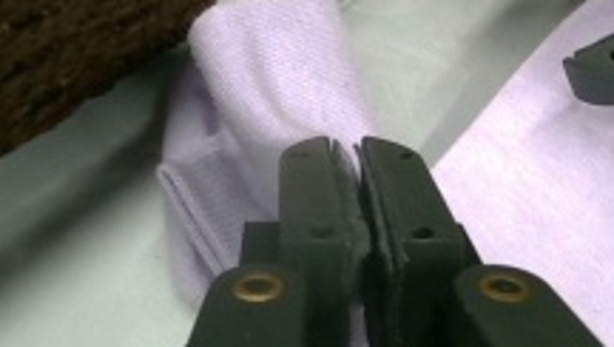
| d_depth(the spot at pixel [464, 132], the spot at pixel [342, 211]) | 8.9 centimeters |
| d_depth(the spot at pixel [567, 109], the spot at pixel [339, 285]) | 10.3 centimeters |
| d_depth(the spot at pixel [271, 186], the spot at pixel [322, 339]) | 4.7 centimeters |
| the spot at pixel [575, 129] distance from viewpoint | 18.2 centimeters |
